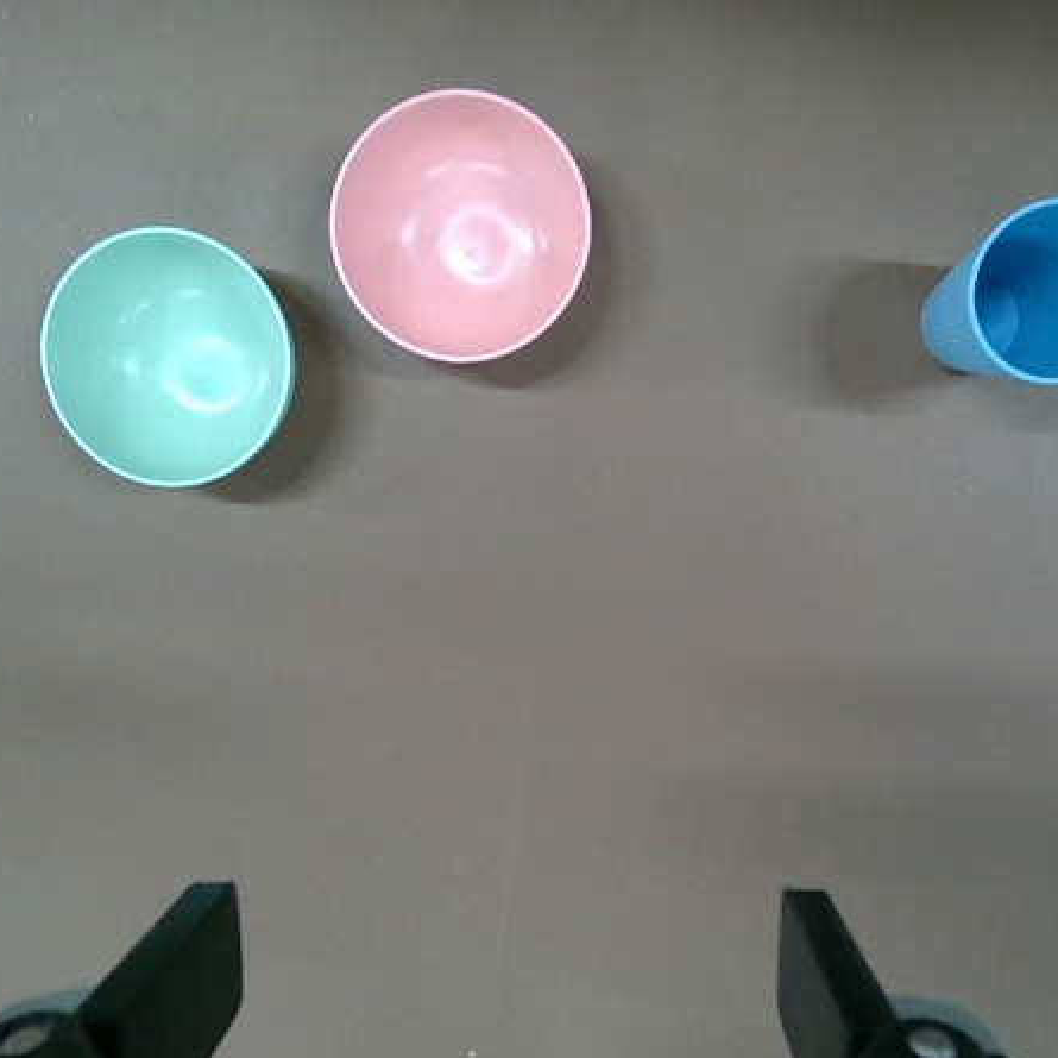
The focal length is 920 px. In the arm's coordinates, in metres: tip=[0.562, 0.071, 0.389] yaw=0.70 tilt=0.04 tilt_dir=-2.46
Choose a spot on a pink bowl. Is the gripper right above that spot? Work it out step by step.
Pink bowl: pixel (460, 208)
Going straight down, the gripper lands at: (581, 598)
Offset right in the image ~ -0.064 m
Offset up in the image ~ 0.222 m
Image right, in the arm's axes = (cos(yaw), sin(yaw)) = (cos(0.70), sin(0.70)) = (0.765, 0.644)
Image up, in the arm's axes = (-sin(yaw), cos(yaw)) = (-0.644, 0.765)
Move = offset right * image right + offset up * image up = -0.064 * (0.765, 0.644) + 0.222 * (-0.644, 0.765) = (-0.192, 0.129) m
Goal = tip + move = (0.562, 0.071) + (-0.192, 0.129) = (0.370, 0.200) m
Length of the move = sqrt((-0.192)**2 + 0.129**2) = 0.231 m
Lined up (within 0.02 m)? 0.231 >= 0.02, so no
